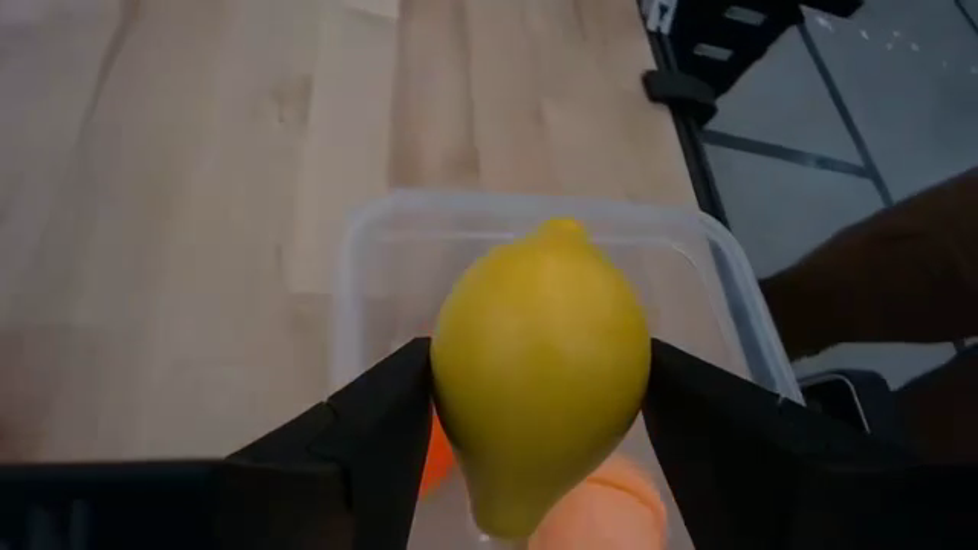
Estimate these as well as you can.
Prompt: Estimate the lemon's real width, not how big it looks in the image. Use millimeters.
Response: 46

